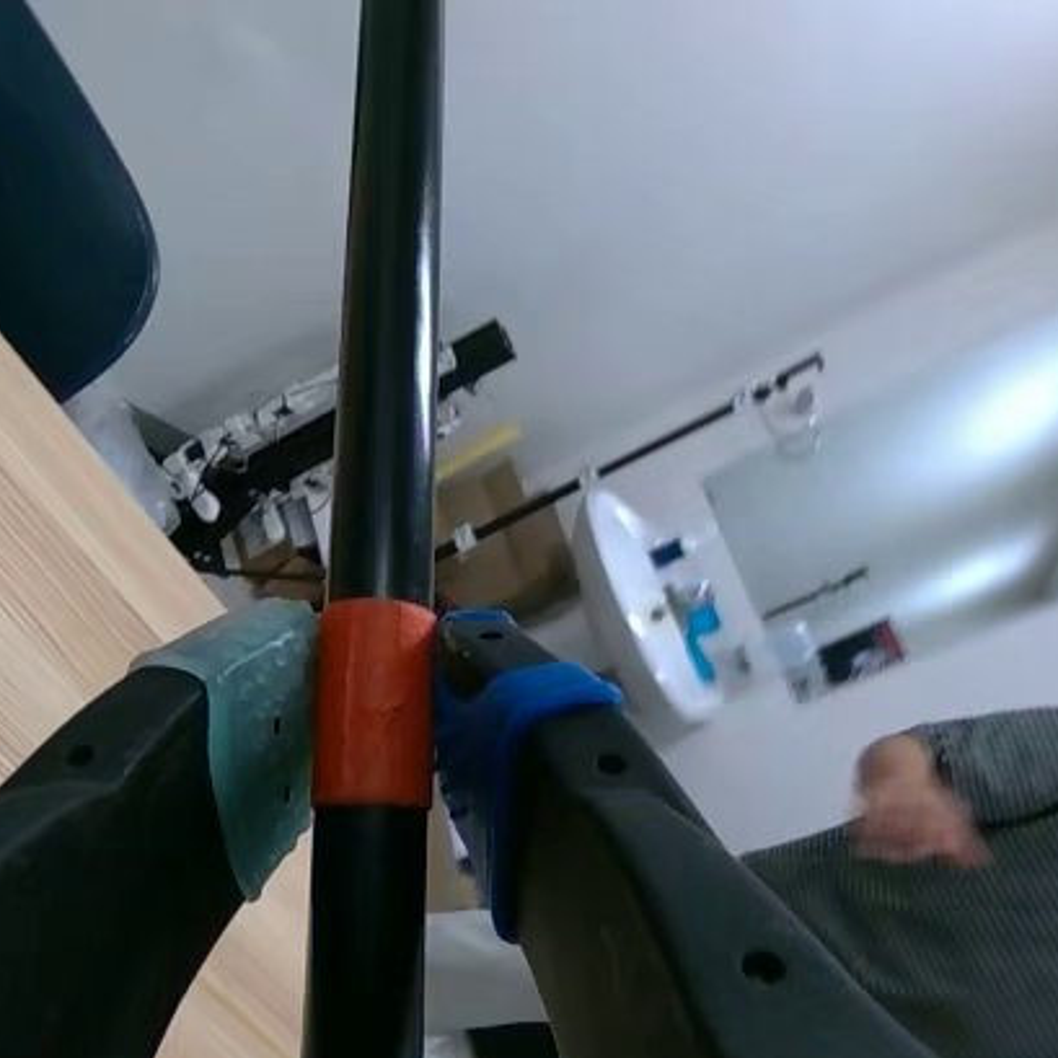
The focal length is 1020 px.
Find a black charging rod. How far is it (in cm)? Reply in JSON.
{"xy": [389, 334], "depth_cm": 11.9}
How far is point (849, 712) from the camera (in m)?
2.307
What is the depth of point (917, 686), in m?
2.261
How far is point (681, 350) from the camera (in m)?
2.287
